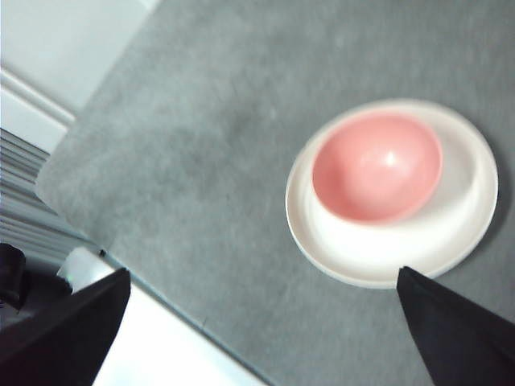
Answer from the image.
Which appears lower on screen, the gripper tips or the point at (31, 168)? the gripper tips
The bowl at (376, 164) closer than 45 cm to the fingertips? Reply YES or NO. YES
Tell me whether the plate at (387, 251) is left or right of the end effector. right
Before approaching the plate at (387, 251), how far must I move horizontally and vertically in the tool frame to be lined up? right by 11.9 cm; down by 10.9 cm
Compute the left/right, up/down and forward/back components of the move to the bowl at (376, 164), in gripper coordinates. right by 12.4 cm; down by 4.5 cm; forward by 28.0 cm
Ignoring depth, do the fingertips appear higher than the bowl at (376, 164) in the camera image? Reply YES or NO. NO
